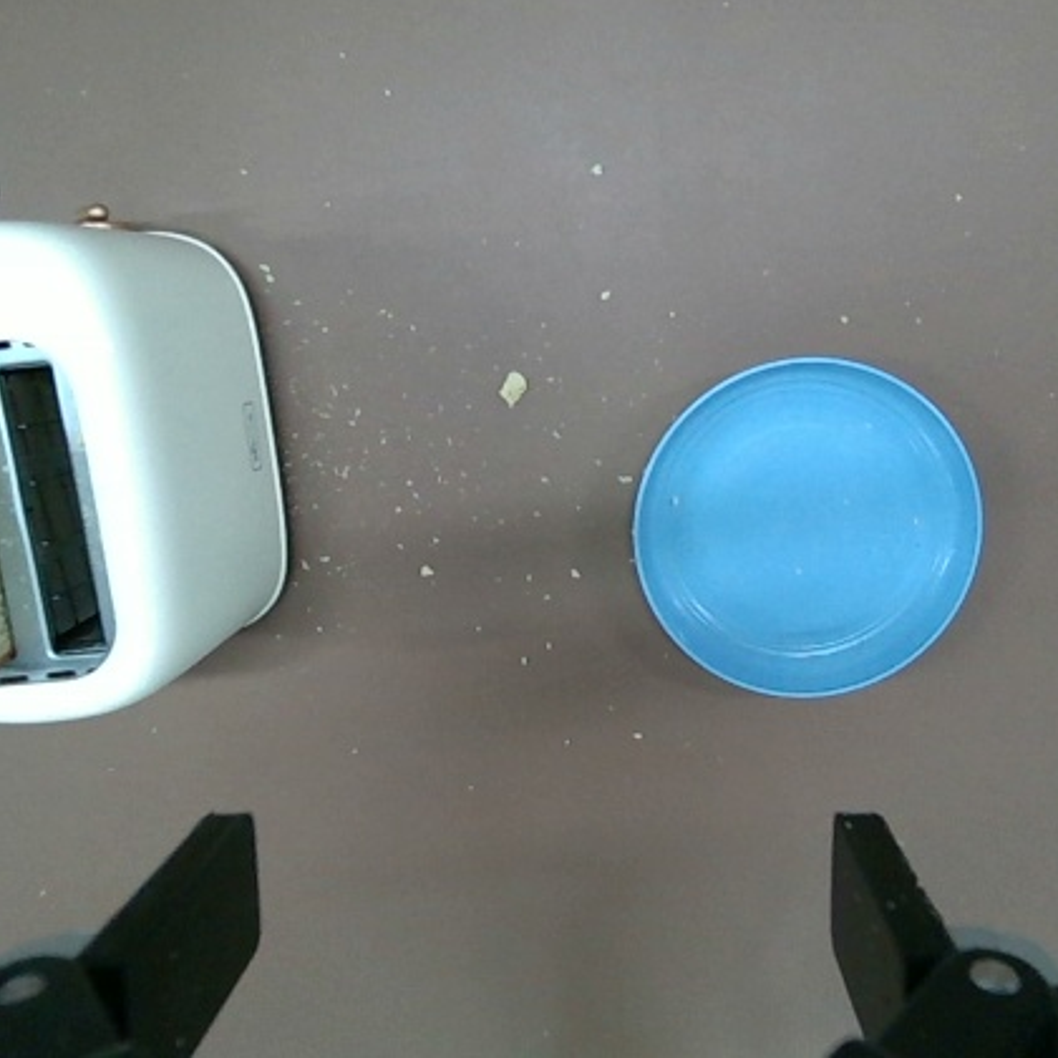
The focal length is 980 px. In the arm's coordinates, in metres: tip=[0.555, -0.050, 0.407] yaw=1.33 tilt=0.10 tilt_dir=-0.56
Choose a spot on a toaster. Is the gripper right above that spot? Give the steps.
Toaster: pixel (172, 457)
Spot straight below the gripper: (616, 438)
Offset right in the image: about -0.197 m
Offset up in the image: about 0.017 m
Image right, in the arm's axes = (cos(yaw), sin(yaw)) = (cos(1.33), sin(1.33)) = (0.238, 0.971)
Image up, in the arm's axes = (-sin(yaw), cos(yaw)) = (-0.971, 0.238)
Move = offset right * image right + offset up * image up = -0.197 * (0.238, 0.971) + 0.017 * (-0.971, 0.238) = (-0.063, -0.187) m
New position = tip + move = (0.555, -0.050) + (-0.063, -0.187) = (0.492, -0.237) m
Length of the move = sqrt((-0.063)^2 + (-0.187)^2) = 0.197 m
Lined up (within 0.02 m)? 0.197 >= 0.02, so no
